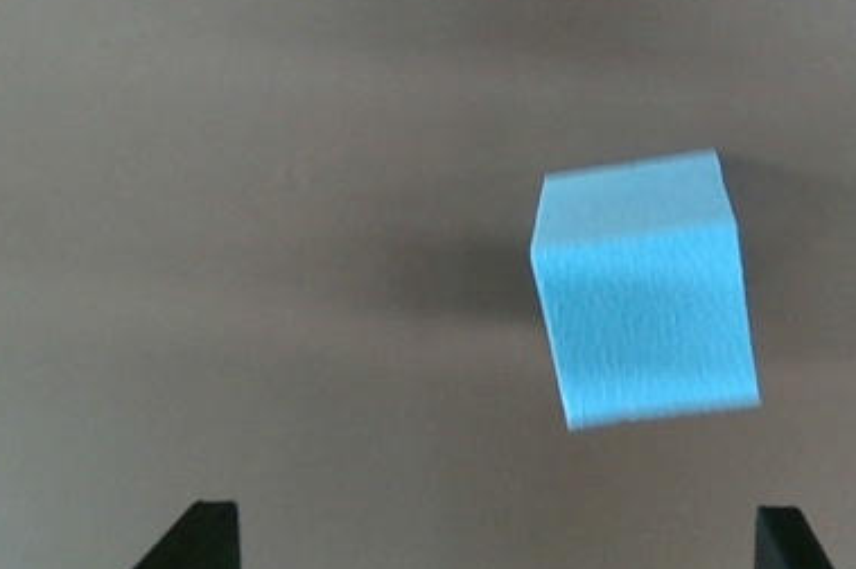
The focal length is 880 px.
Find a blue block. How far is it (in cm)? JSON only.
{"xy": [635, 240], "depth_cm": 23.6}
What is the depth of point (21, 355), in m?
0.35
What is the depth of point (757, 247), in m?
0.31
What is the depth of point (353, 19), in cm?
28.9
